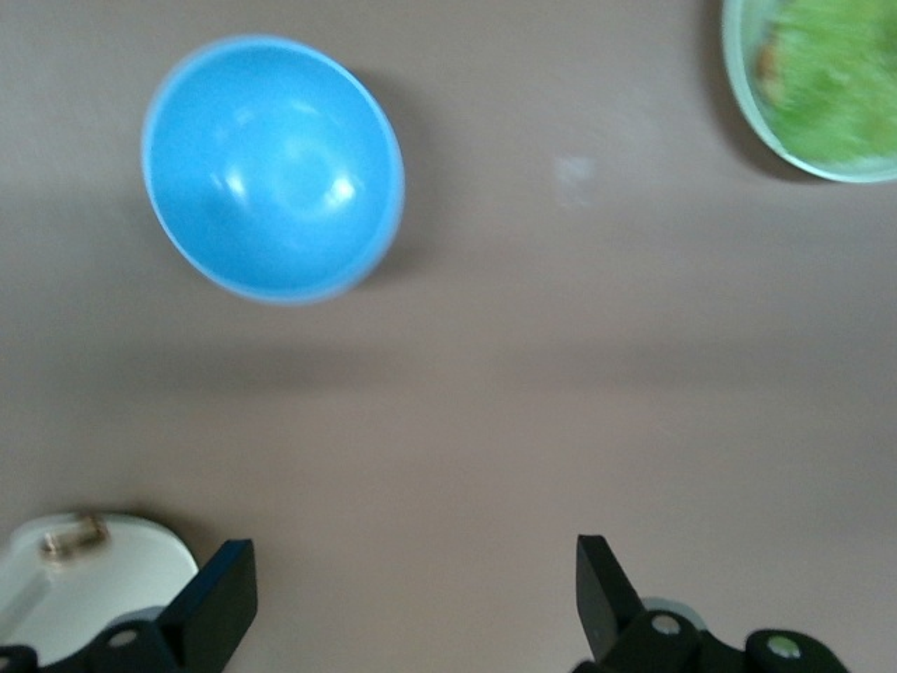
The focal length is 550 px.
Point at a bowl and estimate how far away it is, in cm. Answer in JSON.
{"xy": [275, 174], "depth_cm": 33.4}
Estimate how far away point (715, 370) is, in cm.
40.1
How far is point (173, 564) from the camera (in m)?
0.384
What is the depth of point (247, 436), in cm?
39.6
